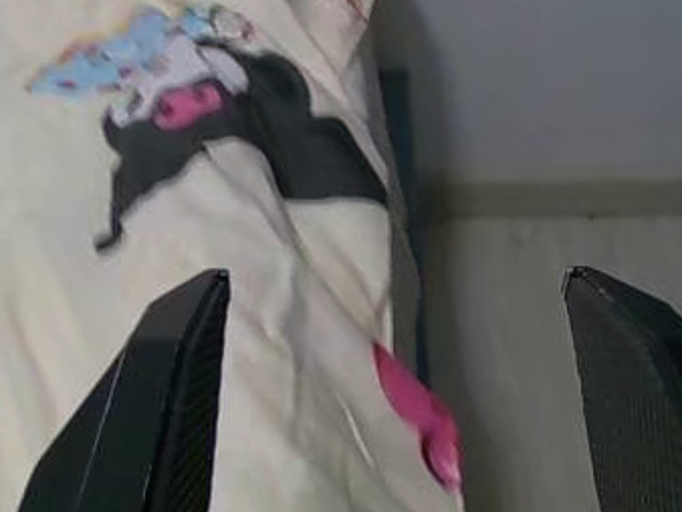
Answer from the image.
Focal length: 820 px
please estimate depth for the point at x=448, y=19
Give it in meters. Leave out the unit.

0.899

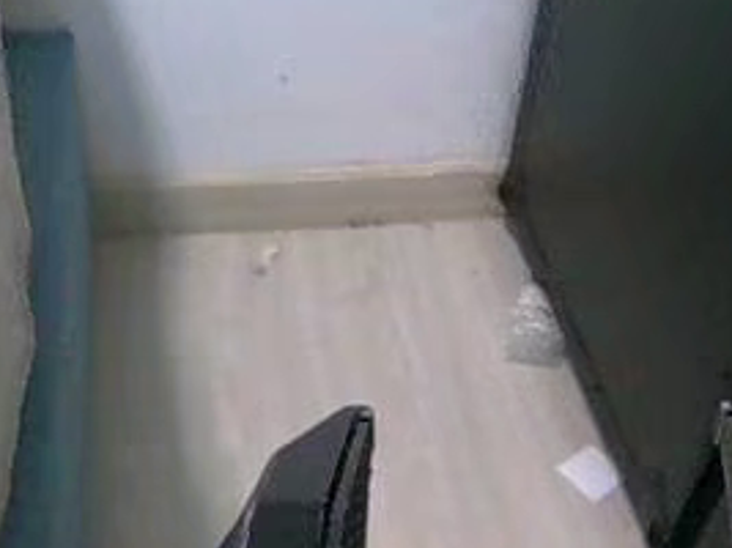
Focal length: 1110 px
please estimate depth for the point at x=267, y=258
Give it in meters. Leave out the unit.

1.088

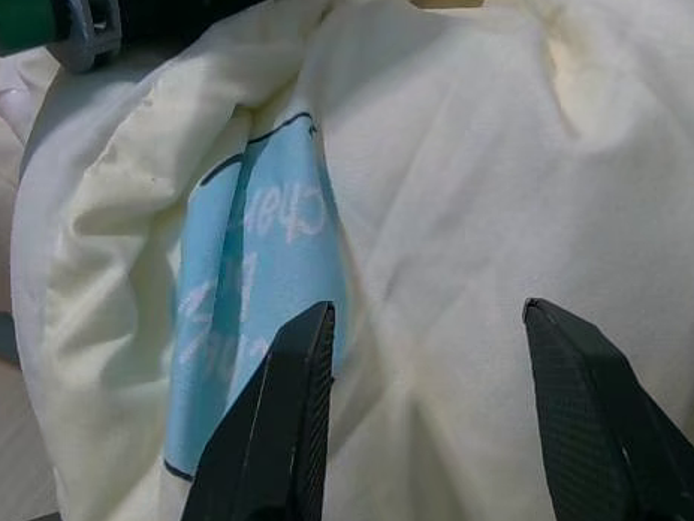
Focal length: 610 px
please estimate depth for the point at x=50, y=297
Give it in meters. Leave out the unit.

0.159

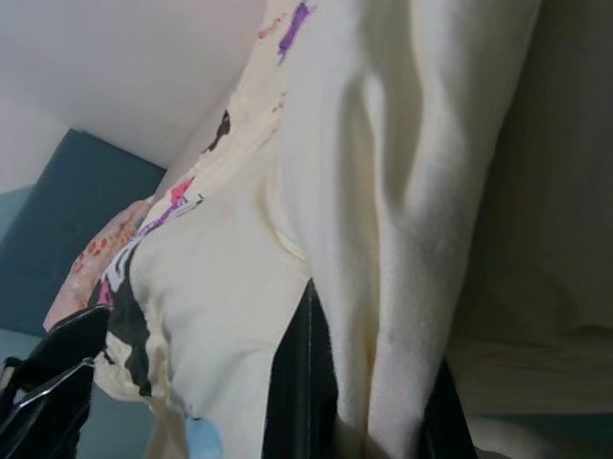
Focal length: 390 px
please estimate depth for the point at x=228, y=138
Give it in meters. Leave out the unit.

0.576

